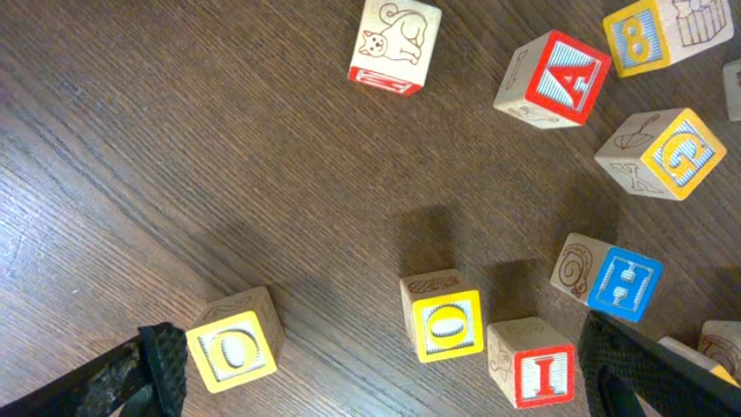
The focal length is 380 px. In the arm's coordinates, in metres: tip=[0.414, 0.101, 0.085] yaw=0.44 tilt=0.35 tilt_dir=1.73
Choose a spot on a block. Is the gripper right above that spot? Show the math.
Block: pixel (556, 79)
Going straight down, the gripper lands at: (348, 253)
Offset right in the picture ≈ 0.086 m
Offset up in the picture ≈ 0.081 m
Picture right, in the arm's axes = (cos(yaw), sin(yaw)) = (cos(0.44), sin(0.44)) = (0.905, 0.426)
Picture up, in the arm's axes = (-sin(yaw), cos(yaw)) = (-0.426, 0.905)
Move = offset right · picture right + offset up · picture up = 0.086 · (0.905, 0.426) + 0.081 · (-0.426, 0.905) = (0.043, 0.110) m
Target = tip + move = (0.414, 0.101) + (0.043, 0.110) = (0.457, 0.211) m
Length of the move = √(0.043² + 0.110²) = 0.118 m
Lined up (within 0.02 m)? 0.118 ≥ 0.02, so no
